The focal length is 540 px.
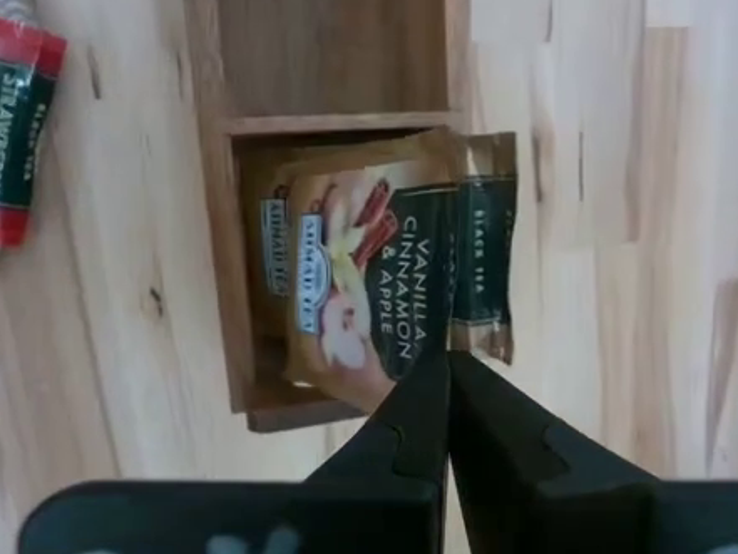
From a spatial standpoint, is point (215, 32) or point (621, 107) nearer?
point (215, 32)

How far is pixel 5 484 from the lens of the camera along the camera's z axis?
0.198 metres

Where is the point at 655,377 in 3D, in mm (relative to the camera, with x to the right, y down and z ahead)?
(140, 49, 260)

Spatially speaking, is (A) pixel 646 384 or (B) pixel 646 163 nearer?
(B) pixel 646 163

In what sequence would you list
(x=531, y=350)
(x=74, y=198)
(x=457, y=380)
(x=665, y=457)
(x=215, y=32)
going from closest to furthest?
1. (x=457, y=380)
2. (x=215, y=32)
3. (x=74, y=198)
4. (x=531, y=350)
5. (x=665, y=457)

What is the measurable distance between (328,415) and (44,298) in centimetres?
11.0

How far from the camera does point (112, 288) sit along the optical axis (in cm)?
19.4

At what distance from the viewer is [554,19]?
0.212 meters

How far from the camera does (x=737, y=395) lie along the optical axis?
0.276m

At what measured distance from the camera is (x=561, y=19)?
213 millimetres

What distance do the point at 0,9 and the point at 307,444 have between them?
179 millimetres

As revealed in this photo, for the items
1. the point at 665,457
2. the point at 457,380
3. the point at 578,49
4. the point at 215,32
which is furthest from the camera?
the point at 665,457

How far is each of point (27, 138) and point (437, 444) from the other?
16.5 cm

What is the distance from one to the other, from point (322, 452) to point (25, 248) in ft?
0.431

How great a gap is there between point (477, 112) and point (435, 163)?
91 millimetres

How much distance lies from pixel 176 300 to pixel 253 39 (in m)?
0.095

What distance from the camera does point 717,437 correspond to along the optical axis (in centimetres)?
27.8

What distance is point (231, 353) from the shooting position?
0.523ft

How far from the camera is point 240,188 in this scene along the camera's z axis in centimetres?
16.5

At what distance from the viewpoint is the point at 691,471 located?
0.278 meters

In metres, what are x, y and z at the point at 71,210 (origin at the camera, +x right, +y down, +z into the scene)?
(-0.099, -0.022, 0.186)

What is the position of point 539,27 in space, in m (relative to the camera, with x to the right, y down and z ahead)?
(0.068, -0.099, 0.211)

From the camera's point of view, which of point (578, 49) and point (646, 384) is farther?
point (646, 384)
